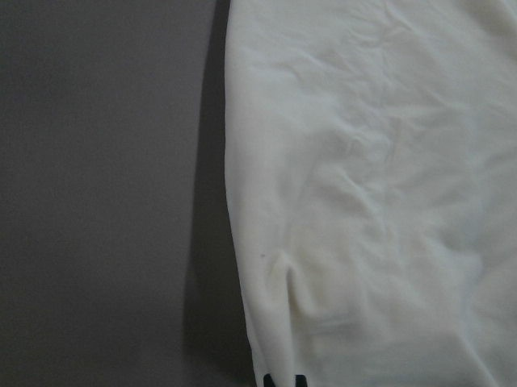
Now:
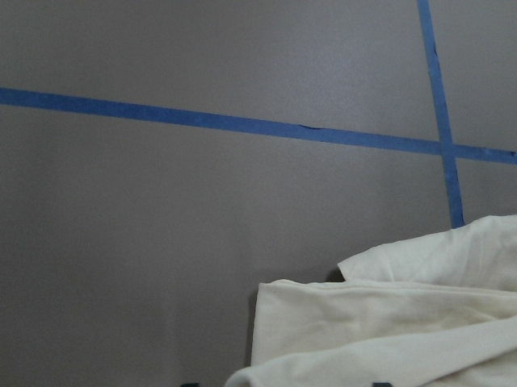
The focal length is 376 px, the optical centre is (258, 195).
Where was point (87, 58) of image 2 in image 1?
out of view
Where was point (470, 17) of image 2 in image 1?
out of view
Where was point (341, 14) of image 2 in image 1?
out of view
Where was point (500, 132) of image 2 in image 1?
out of view
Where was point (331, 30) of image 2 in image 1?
out of view
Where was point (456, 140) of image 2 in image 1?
out of view
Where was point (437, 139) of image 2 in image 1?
out of view
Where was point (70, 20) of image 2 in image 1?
out of view
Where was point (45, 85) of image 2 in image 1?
out of view
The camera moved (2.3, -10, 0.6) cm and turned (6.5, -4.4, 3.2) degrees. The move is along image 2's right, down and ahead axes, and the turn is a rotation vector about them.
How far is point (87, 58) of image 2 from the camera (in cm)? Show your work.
Match in image 1: out of view, so can't triangulate
Depth: about 22.1 cm
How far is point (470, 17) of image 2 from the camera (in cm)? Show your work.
Match in image 1: out of view, so can't triangulate
Depth: about 29.5 cm
